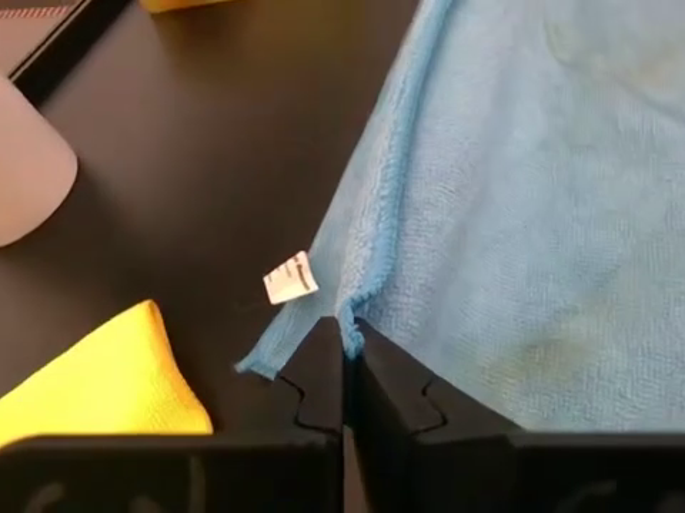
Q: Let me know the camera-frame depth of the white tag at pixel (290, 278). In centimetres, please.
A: roughly 20.4 centimetres
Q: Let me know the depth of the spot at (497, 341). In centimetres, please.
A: roughly 16.3 centimetres
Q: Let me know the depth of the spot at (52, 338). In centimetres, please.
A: roughly 22.5 centimetres
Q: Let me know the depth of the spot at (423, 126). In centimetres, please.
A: roughly 20.7 centimetres
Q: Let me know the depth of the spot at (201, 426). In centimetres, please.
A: roughly 17.6 centimetres
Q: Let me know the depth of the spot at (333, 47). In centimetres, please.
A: roughly 30.4 centimetres
